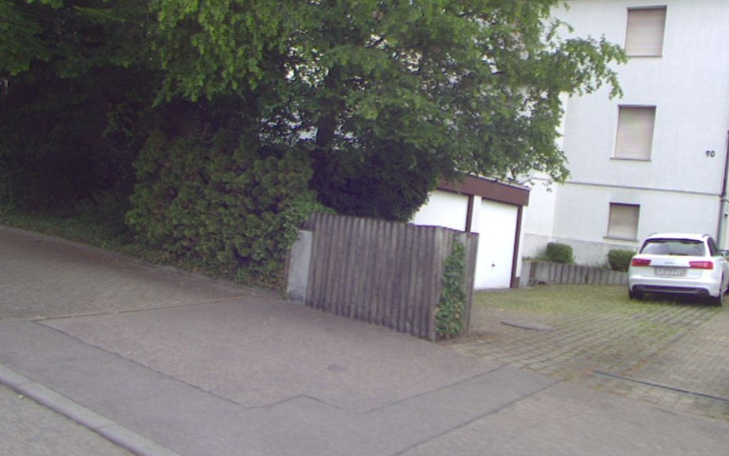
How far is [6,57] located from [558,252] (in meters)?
15.9

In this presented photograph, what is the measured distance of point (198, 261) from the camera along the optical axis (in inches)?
397

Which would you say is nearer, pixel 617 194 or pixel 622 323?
pixel 622 323

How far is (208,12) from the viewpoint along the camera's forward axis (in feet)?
26.5

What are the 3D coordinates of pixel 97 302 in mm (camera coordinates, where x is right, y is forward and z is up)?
(-2858, 7929, -765)

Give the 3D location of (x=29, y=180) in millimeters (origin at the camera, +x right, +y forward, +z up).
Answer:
(-6361, 14118, 877)

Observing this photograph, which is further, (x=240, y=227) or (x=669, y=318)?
(x=669, y=318)

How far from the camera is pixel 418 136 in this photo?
27.1ft

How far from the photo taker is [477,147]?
32.9ft

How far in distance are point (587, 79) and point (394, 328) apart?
5.37 meters

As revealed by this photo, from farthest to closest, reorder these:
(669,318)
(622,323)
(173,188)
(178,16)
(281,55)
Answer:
1. (669,318)
2. (622,323)
3. (173,188)
4. (281,55)
5. (178,16)

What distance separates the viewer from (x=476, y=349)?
7886 millimetres

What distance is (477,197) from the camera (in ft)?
54.1

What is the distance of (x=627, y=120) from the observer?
21105 mm

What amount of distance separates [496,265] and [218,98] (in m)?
10.4

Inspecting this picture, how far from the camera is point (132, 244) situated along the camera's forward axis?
11379 mm

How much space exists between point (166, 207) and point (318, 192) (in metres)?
2.34

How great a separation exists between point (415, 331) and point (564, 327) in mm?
3345

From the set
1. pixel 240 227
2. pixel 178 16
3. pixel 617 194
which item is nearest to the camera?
pixel 178 16

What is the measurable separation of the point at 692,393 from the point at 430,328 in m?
2.73

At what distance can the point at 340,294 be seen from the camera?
8678 mm

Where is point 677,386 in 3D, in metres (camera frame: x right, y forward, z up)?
(3.21, 7.22, -1.56)

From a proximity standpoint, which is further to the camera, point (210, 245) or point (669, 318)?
point (669, 318)
